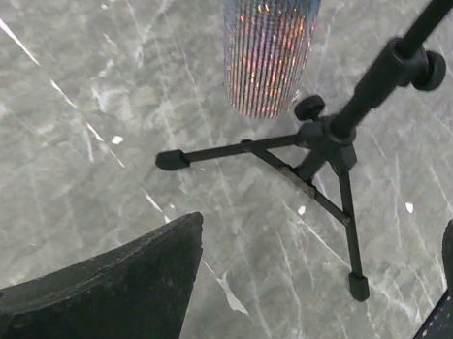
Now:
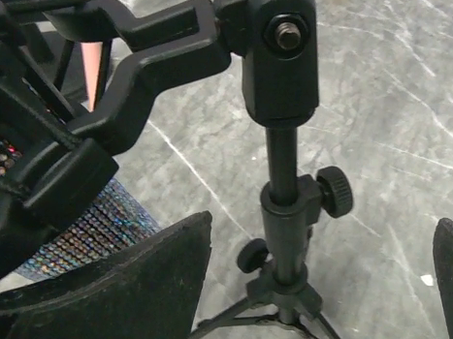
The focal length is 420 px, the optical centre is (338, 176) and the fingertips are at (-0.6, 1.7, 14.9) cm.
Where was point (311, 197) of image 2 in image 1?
[422, 62]
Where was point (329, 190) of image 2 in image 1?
[431, 67]
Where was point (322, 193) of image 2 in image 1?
[425, 67]
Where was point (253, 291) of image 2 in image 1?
[305, 131]
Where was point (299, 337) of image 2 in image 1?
[303, 196]
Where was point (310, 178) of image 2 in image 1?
[424, 51]
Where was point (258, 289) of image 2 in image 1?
[311, 130]
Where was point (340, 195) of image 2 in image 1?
[438, 75]
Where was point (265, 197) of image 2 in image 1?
[391, 44]
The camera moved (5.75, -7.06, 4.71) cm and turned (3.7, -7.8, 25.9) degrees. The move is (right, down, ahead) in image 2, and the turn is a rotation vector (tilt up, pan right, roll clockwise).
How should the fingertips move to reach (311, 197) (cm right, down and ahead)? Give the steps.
Match in image 1: (422, 62)
Lens distortion: small
With the camera's turn undone = (422, 62) rotated by (-3.7, 7.8, -25.9) degrees = (426, 49)
Disparity in y = 49 − 197 = -148 px
Pixels from centre = 49 − 176 = -127 px
Depth = (focal length × move down − pixels from centre × move ahead) / disparity = (420 × (-7.06) − (-127) × 4.71) / (-148) = (-2965.2 − (-598.17)) / (-148) = -2367.03 / (-148) = 16.0 cm
Right of the camera = (x − centre x) × depth / focal length = (311 − 338) × 16.0 / 420 = -1.0 cm
Down from the camera = (y − centre y) × depth / focal length = (197 − 176) × 16.0 / 420 = 0.8 cm
Offset = (right, down, depth) − fingertips = (-1.0, 0.8, 16.0) − (-0.6, 1.7, 14.9) = (-0.4, -0.9, 1.1) cm
Between the fingers? maybe
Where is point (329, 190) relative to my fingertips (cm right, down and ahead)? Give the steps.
Match in image 1: (431, 67)
Lens distortion: small
With the camera's turn undone = (431, 67) rotated by (-3.7, 7.8, -25.9) degrees = (436, 49)
Disparity in y = 49 − 190 = -141 px
Pixels from centre = 49 − 176 = -127 px
Depth = (focal length × move down − pixels from centre × move ahead) / disparity = (420 × (-7.06) − (-127) × 4.71) / (-141) = (-2965.2 − (-598.17)) / (-141) = -2367.03 / (-141) = 16.8 cm
Right of the camera = (x − centre x) × depth / focal length = (329 − 338) × 16.8 / 420 = -0.4 cm
Down from the camera = (y − centre y) × depth / focal length = (190 − 176) × 16.8 / 420 = 0.6 cm
Offset = (right, down, depth) − fingertips = (-0.4, 0.6, 16.8) − (-0.6, 1.7, 14.9) = (0.2, -1.1, 1.9) cm
Between the fingers? no
